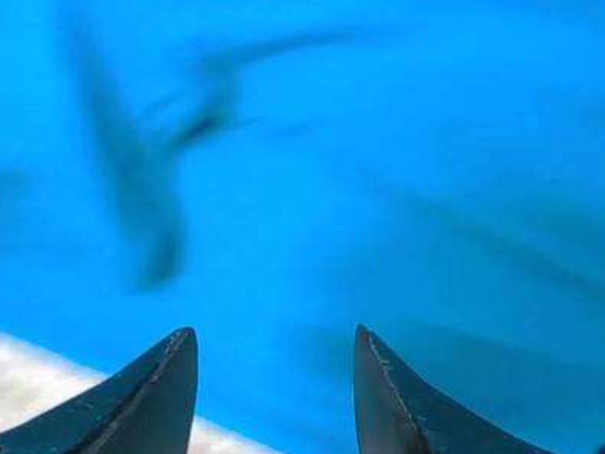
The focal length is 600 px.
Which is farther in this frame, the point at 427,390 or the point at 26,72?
the point at 26,72

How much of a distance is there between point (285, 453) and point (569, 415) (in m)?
0.097

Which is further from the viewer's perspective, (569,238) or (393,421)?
(569,238)

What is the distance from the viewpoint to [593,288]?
18.9 cm

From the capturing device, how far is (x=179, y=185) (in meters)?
0.204

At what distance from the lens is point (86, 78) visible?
20.2 centimetres

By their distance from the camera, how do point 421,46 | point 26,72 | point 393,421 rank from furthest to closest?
point 26,72 > point 421,46 > point 393,421

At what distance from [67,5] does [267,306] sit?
119mm

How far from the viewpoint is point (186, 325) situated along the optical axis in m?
0.208

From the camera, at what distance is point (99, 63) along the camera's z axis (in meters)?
0.200

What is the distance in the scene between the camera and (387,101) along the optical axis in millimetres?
192

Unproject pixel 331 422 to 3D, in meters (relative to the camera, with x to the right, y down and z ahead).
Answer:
(0.010, 0.068, 0.205)

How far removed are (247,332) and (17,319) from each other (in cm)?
8.9

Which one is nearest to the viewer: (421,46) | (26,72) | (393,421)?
(393,421)

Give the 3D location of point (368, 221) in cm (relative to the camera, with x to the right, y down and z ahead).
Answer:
(2.1, -0.2, 19.7)

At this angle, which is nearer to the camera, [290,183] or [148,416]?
[148,416]

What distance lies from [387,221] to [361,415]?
0.082 meters

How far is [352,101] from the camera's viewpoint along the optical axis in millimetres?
193

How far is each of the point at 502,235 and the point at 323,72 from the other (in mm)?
76

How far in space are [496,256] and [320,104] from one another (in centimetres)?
7.4

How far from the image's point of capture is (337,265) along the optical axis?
19.9 centimetres

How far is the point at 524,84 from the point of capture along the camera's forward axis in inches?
7.26

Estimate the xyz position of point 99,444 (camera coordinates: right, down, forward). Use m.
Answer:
(-0.027, 0.029, 0.078)
